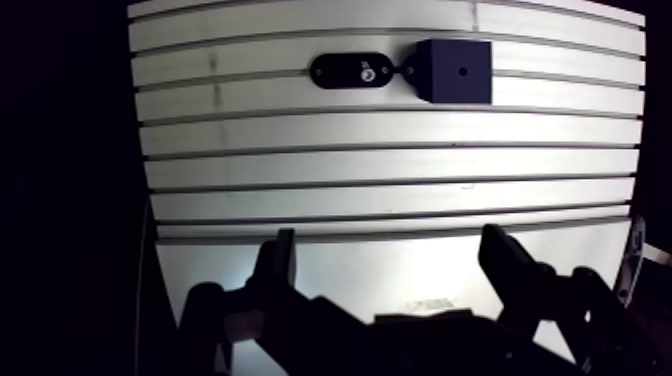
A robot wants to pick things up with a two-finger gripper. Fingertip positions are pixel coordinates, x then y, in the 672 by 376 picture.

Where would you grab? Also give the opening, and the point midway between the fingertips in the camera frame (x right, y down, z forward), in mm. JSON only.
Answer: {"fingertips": [[445, 34], [446, 107]], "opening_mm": 90, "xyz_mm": [150, -144, 426]}

